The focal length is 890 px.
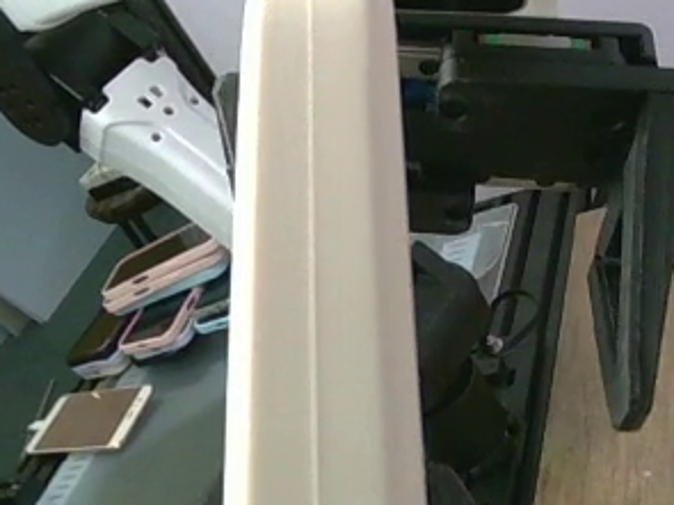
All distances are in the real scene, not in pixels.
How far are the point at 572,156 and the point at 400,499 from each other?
20.7 cm

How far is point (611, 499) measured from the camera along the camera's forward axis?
0.510 meters

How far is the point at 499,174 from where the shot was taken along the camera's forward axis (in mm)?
262

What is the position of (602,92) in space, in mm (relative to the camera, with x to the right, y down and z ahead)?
(67, -40, 222)

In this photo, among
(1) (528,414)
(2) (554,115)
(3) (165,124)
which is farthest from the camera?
(1) (528,414)

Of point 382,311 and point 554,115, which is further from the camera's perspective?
point 554,115

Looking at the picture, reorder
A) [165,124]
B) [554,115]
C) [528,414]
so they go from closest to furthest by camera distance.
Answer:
1. [554,115]
2. [165,124]
3. [528,414]

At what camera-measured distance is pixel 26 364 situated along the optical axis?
3189mm

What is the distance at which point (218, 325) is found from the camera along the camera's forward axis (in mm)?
888

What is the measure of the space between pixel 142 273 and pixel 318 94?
916 mm

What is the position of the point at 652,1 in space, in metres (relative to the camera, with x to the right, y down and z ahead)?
(0.244, -0.195, 0.677)

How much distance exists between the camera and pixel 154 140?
19.69 inches

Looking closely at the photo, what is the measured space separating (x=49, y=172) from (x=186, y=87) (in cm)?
322.0

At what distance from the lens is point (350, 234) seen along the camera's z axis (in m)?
0.064

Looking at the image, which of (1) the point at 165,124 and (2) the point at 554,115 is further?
(1) the point at 165,124

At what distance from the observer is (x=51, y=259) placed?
11.576 feet

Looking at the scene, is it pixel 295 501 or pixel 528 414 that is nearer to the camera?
pixel 295 501

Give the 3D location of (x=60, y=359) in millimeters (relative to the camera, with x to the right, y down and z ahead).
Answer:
(-943, 363, 3069)

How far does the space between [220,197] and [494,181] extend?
263 millimetres

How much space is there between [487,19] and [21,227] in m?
3.461

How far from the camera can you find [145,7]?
527 mm

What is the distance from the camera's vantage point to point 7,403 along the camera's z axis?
2.998 metres
